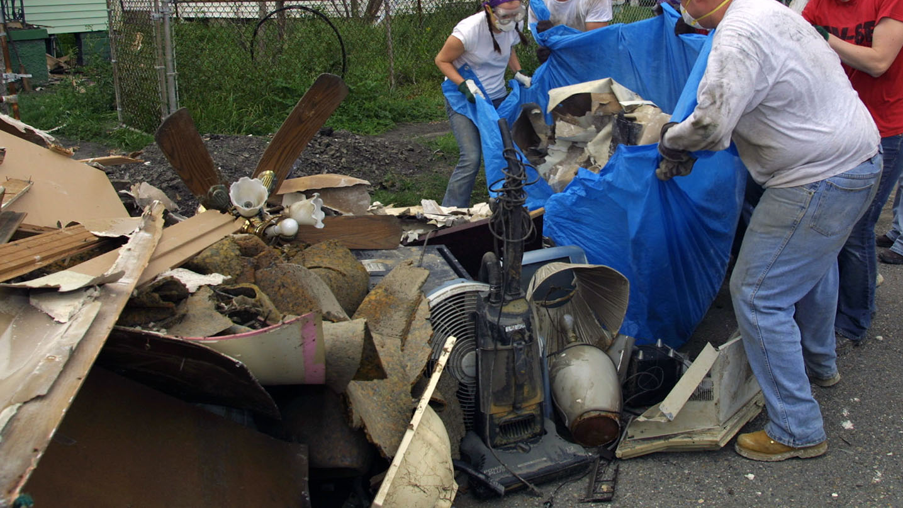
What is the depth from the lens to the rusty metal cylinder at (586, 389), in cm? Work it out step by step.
Edge pixels: (575, 344), (602, 446)
Physical span across the line of sight ~ 37.3 cm
Apparent span = sqrt((602 - 575)**2 + (446 - 344)**2) = 106 px
Focal length ~ 780 px
Depth = focal length * physical span / apparent span = 780 * 37.3 / 106 = 274.5 cm
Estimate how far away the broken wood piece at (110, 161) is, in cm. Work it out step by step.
Edge pixels: (78, 160), (142, 160)
Physical span across the line of sight ~ 35.6 cm
Apparent span = 142 - 78 = 64 px
Depth = focal length * physical span / apparent span = 780 * 35.6 / 64 = 433.9 cm
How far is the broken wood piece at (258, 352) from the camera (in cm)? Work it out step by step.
Edge pixels: (185, 338), (323, 328)
Physical span across the line of sight ~ 36.7 cm
Apparent span = sqrt((323 - 185)**2 + (338 - 328)**2) = 138 px
Depth = focal length * physical span / apparent span = 780 * 36.7 / 138 = 207.4 cm
